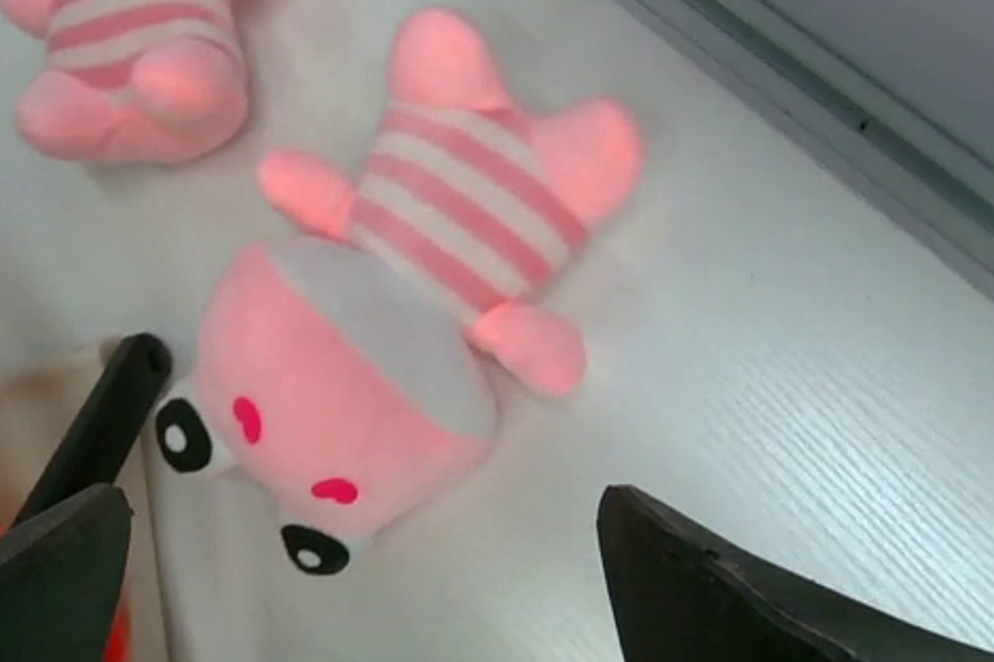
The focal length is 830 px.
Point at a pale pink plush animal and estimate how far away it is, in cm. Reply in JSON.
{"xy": [337, 385], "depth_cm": 26.4}
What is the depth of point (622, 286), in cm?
31.6
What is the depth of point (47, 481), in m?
0.311
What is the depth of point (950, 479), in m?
0.270
